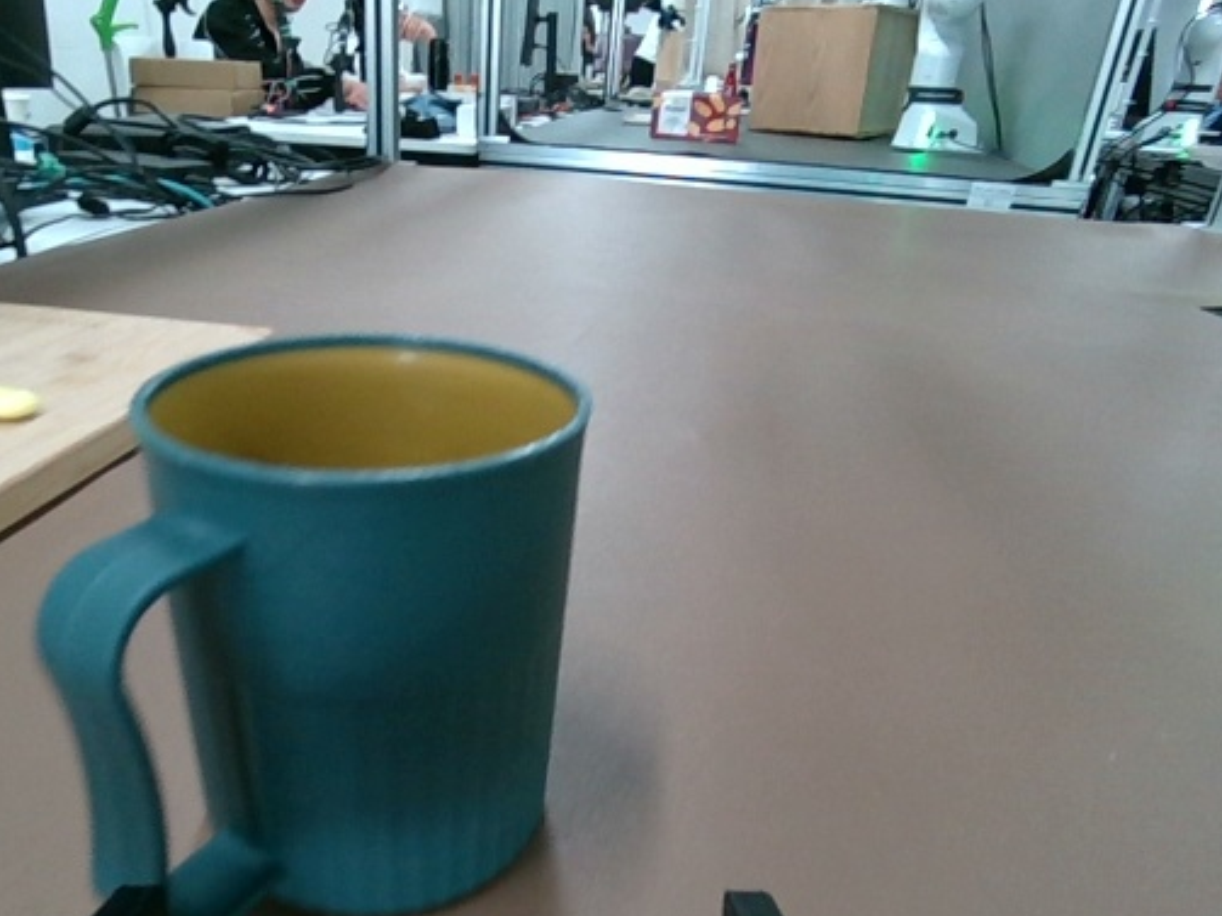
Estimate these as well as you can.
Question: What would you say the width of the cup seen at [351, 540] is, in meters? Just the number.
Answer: 0.091

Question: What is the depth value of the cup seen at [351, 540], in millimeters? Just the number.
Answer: 145

